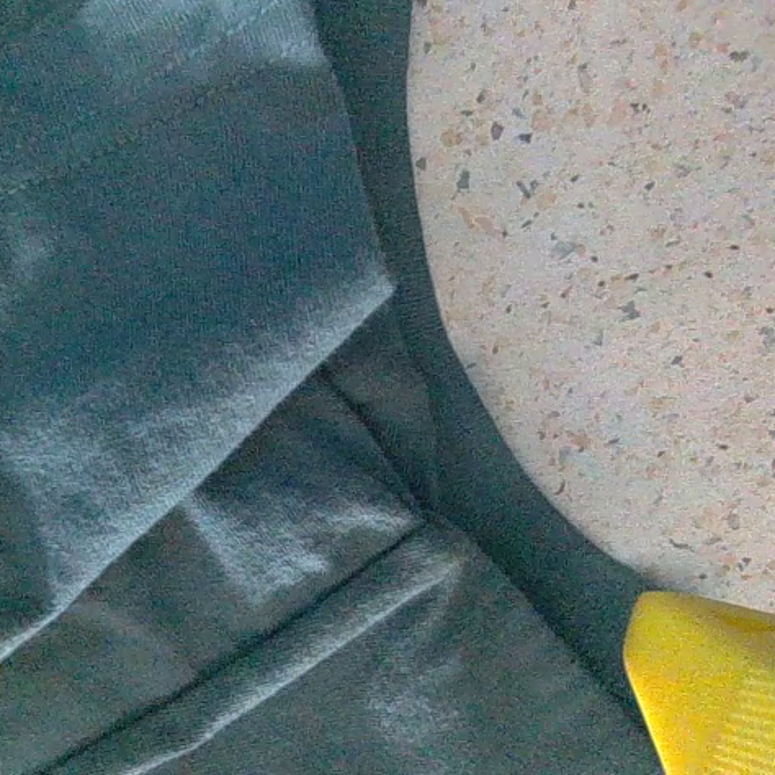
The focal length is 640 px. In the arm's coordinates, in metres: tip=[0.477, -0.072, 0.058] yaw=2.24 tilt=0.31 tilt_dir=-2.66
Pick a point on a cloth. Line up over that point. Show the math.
Cloth: at (120, 378)
Spot straight below the gripper: (298, 546)
Offset right in the image ≈ -0.031 m
Offset up in the image ≈ 0.033 m
Image right, in the arm's axes = (cos(yaw), sin(yaw)) = (cos(2.24), sin(2.24)) = (-0.620, 0.784)
Image up, in the arm's axes = (-sin(yaw), cos(yaw)) = (-0.784, -0.620)
Move = offset right * image right + offset up * image up = -0.031 * (-0.620, 0.784) + 0.033 * (-0.784, -0.620) = (-0.007, -0.045) m
Goal = tip + move = (0.477, -0.072) + (-0.007, -0.045) = (0.470, -0.117) m
Length of the move = sqrt((-0.007)^2 + (-0.045)^2) = 0.046 m
Lined up to begin with (within 0.02 m)? 0.046 >= 0.02, so no
